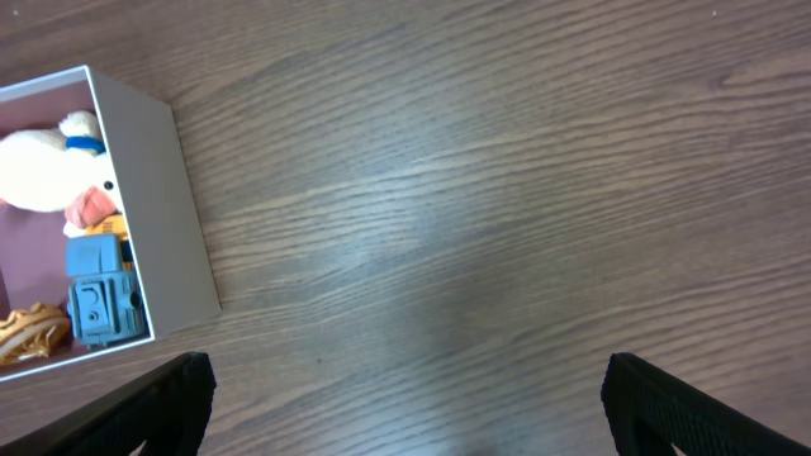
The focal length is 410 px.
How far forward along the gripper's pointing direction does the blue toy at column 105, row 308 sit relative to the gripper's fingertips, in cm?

16.8 centimeters

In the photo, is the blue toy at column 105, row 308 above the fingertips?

yes

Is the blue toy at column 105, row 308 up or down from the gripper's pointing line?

down

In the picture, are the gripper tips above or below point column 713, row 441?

above

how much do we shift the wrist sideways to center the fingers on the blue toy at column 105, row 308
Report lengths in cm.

21.4 centimeters to the left

